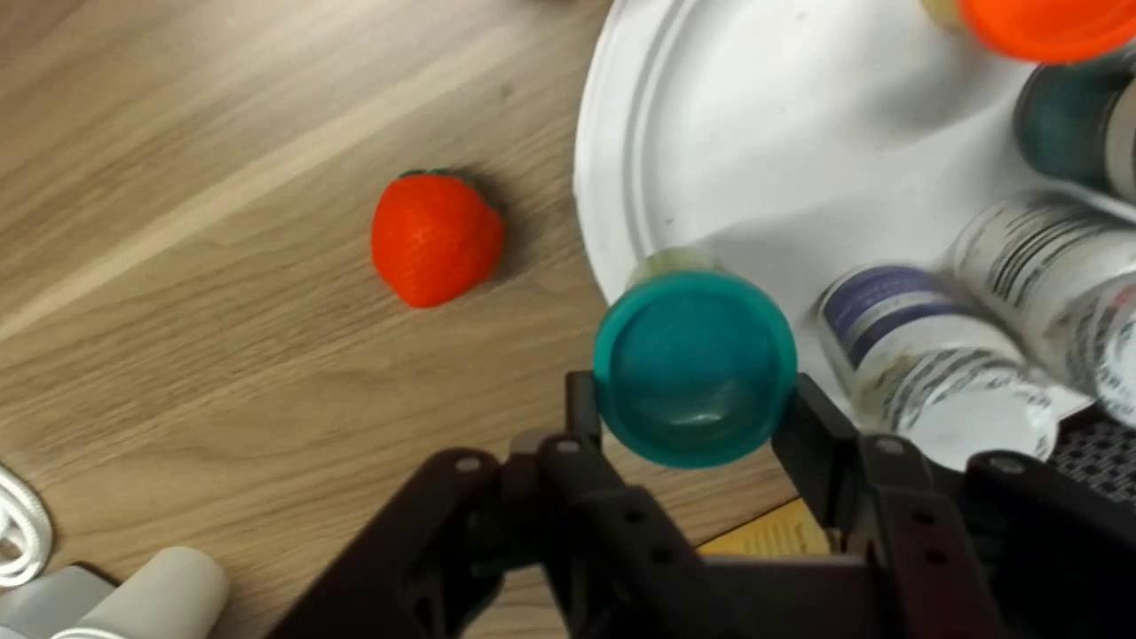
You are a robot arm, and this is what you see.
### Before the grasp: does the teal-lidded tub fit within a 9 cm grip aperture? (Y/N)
Y

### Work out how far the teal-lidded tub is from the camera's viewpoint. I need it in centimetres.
16.5

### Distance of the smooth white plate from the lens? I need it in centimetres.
22.6

